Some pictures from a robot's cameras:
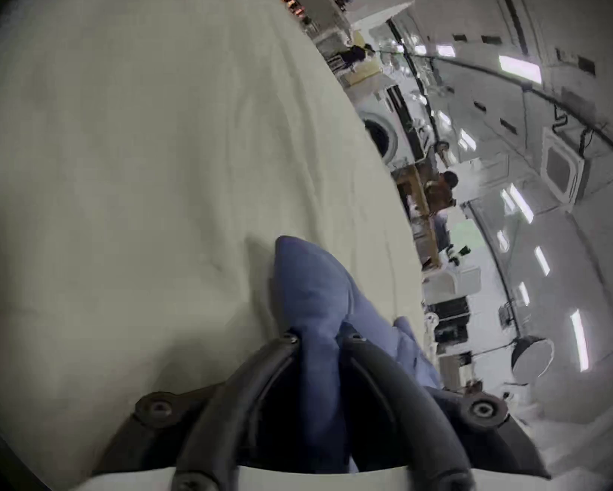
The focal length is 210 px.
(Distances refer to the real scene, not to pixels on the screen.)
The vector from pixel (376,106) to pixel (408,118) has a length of 21.7 cm.
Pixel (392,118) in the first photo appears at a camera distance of 107.9 cm.
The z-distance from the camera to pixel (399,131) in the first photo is 113.3 cm.
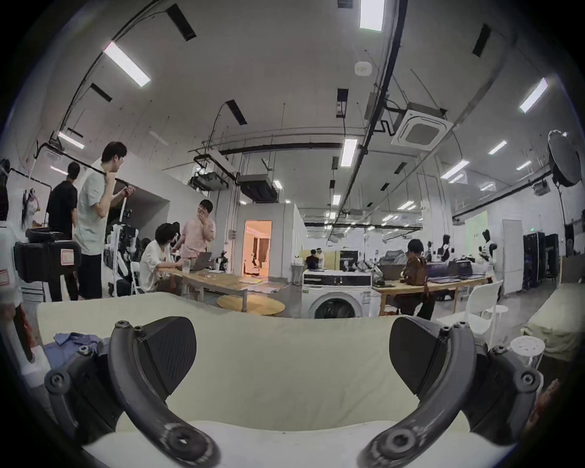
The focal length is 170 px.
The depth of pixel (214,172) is 516.9 cm.
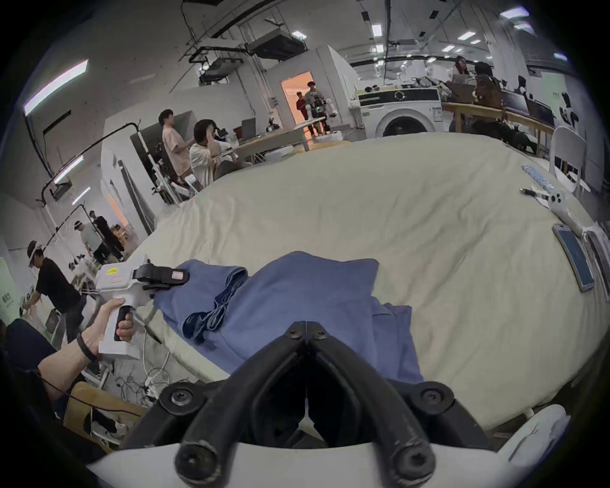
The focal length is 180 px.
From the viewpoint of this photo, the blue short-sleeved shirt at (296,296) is 20.3 cm away.
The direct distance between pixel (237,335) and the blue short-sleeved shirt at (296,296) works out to 8.2 cm.
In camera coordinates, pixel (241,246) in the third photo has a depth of 37.7 cm.
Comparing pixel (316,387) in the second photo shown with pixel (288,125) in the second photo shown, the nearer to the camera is pixel (316,387) in the second photo shown.
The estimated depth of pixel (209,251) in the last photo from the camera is 41.2 cm.
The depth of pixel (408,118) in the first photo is 105.5 cm.
